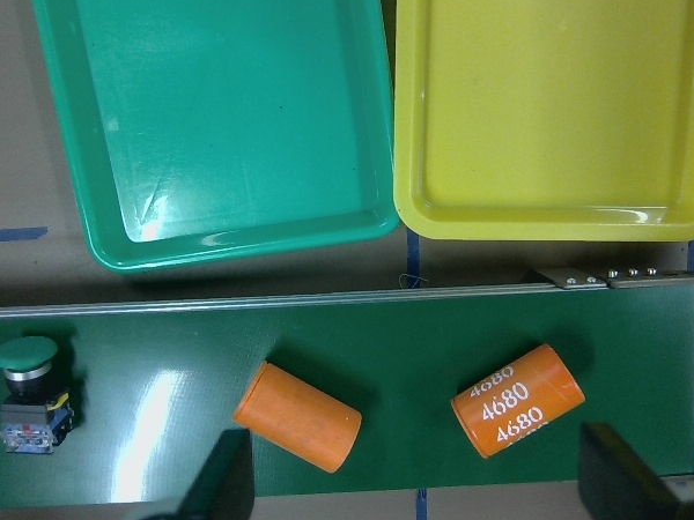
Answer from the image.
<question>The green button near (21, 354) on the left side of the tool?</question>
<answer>yes</answer>
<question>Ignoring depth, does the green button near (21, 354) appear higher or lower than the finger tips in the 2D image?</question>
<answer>higher</answer>
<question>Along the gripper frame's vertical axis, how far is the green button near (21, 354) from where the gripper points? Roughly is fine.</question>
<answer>4 centimeters down</answer>
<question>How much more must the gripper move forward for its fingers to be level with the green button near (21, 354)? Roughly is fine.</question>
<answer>21 centimeters</answer>
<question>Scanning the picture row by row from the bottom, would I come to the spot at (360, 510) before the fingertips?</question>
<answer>yes</answer>
